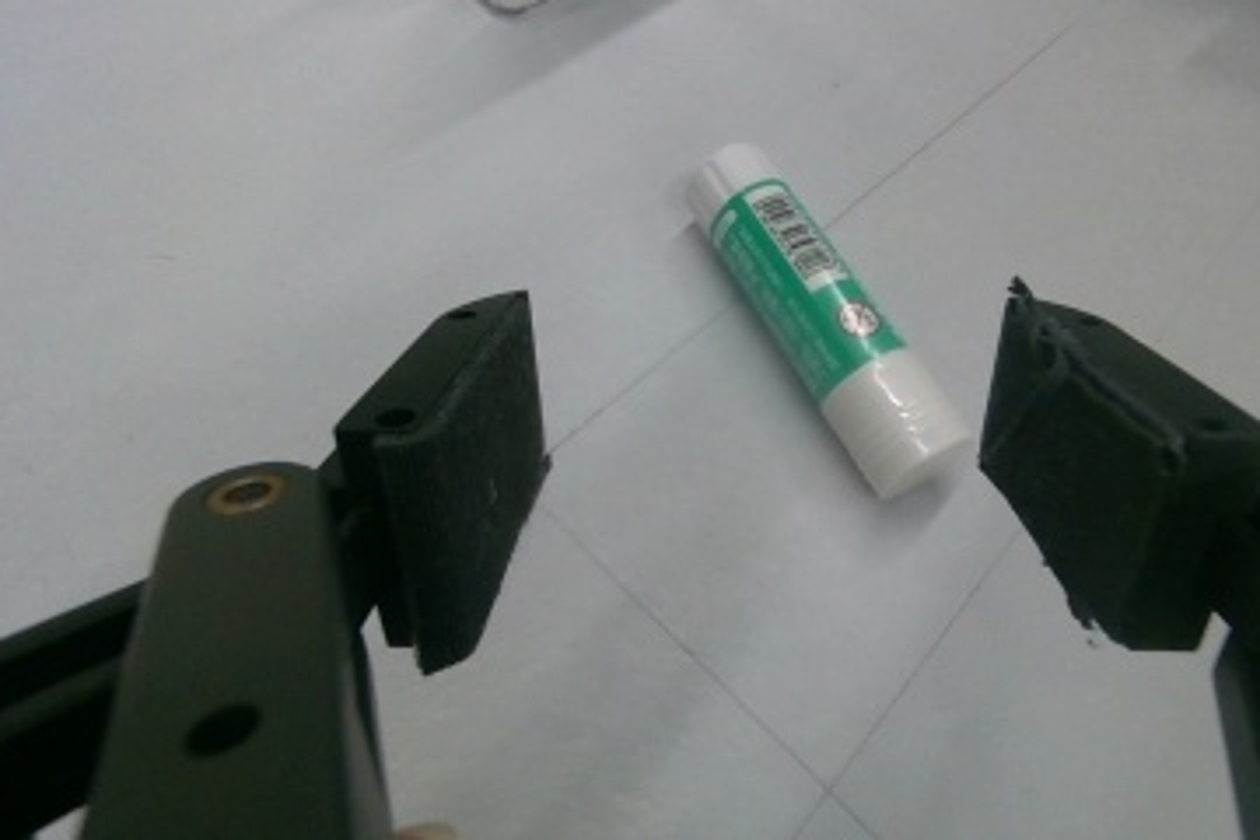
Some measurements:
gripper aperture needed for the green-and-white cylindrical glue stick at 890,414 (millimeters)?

23mm

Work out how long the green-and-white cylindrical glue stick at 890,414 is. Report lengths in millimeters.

96mm

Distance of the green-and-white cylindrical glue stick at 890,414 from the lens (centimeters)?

16.8cm

